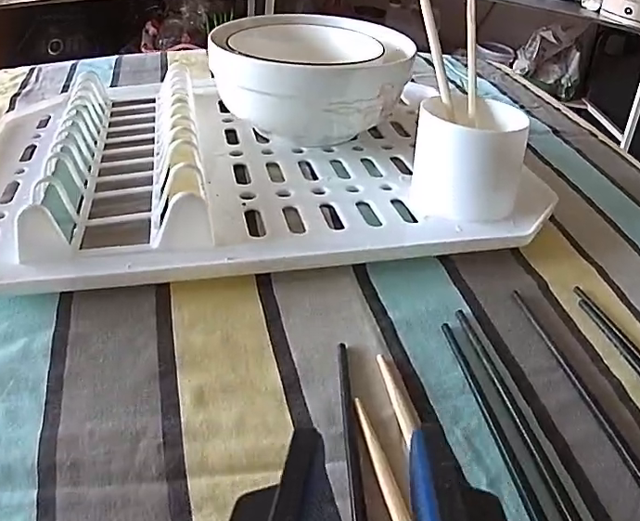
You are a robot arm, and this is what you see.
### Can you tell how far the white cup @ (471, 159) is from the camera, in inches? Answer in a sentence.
The white cup @ (471, 159) sits 12.3 inches from the camera.

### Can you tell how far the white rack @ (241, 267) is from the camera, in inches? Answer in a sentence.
The white rack @ (241, 267) sits 11.0 inches from the camera.

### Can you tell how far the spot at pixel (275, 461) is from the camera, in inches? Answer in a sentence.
The spot at pixel (275, 461) sits 8.1 inches from the camera.

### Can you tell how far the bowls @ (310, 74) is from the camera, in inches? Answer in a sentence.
The bowls @ (310, 74) sits 13.7 inches from the camera.

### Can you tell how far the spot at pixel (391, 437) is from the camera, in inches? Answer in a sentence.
The spot at pixel (391, 437) sits 8.5 inches from the camera.

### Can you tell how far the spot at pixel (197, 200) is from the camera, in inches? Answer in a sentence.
The spot at pixel (197, 200) sits 11.2 inches from the camera.

